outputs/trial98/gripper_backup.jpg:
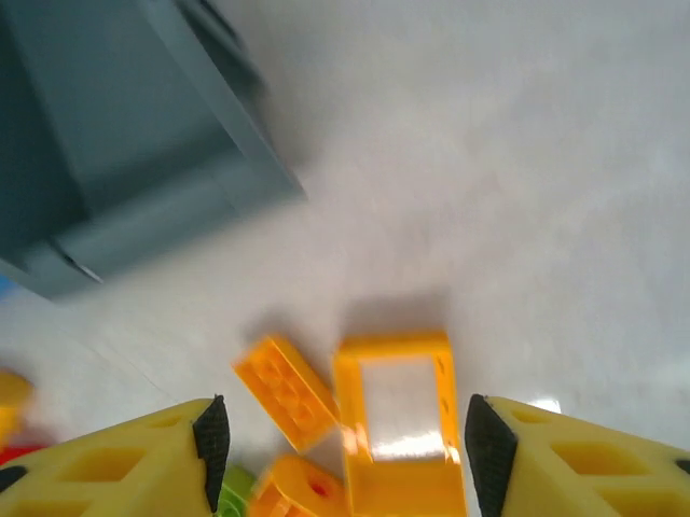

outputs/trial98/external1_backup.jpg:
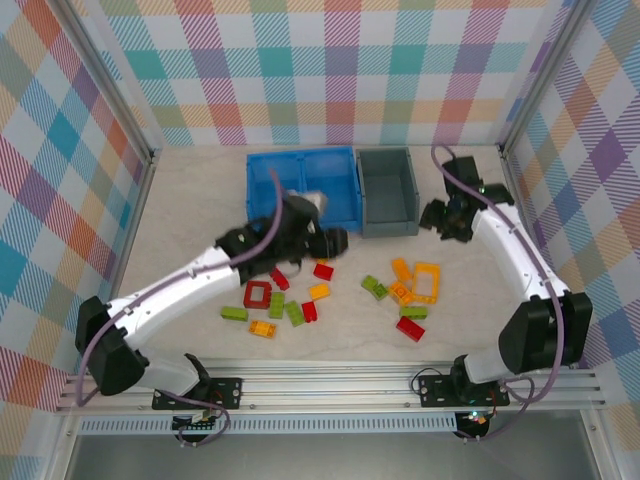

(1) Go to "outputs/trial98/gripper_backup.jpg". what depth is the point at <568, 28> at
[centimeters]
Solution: 22.7 centimeters.
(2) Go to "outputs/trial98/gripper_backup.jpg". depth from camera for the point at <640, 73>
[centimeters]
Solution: 22.3 centimeters.
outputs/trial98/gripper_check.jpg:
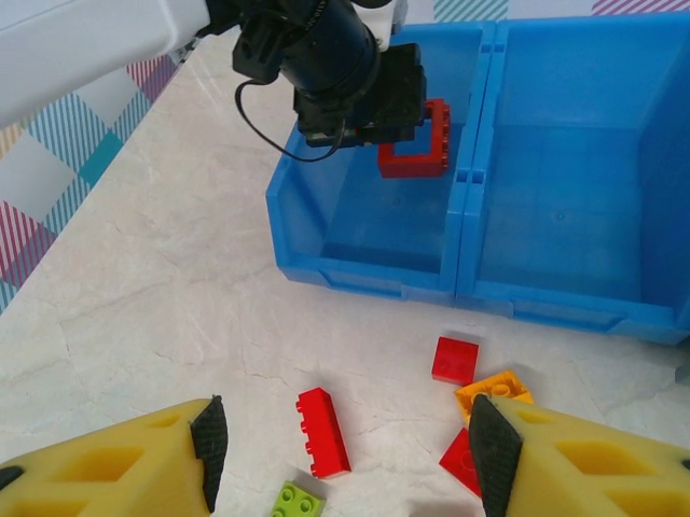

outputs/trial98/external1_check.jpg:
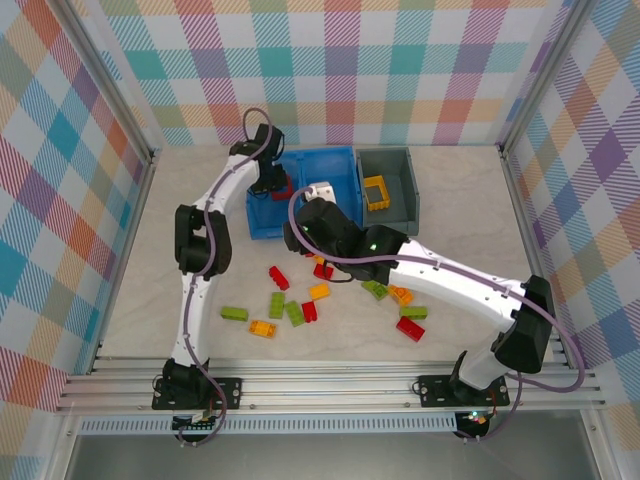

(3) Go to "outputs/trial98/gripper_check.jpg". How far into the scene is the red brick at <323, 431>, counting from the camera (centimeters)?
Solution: 31.8 centimeters.
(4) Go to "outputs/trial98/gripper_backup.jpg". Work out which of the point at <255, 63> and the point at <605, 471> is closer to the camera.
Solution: The point at <605, 471>.
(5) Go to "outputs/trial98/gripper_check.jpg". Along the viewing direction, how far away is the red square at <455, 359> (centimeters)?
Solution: 33.3 centimeters.
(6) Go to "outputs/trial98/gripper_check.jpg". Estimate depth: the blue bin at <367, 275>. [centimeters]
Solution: 34.4 centimeters.
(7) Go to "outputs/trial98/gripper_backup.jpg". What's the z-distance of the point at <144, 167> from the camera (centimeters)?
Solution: 26.5 centimeters.
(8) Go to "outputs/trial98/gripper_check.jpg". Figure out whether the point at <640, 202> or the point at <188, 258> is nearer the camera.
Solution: The point at <640, 202>.
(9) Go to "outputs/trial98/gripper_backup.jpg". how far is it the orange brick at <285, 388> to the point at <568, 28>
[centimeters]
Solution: 25.3 centimeters.
